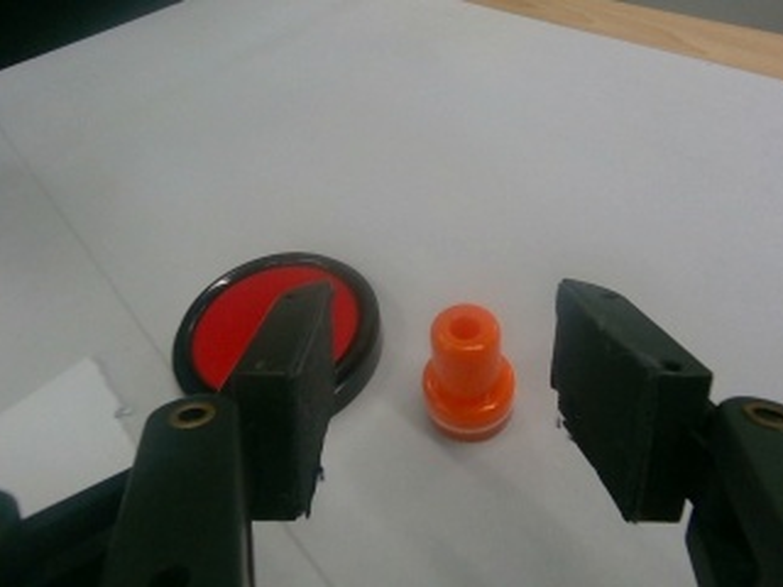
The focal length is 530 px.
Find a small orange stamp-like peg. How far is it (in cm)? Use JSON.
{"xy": [468, 372], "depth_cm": 13.7}
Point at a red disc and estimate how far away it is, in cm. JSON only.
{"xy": [231, 319], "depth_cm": 18.0}
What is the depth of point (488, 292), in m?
0.190
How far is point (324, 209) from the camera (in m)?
0.234
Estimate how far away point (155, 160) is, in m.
0.281
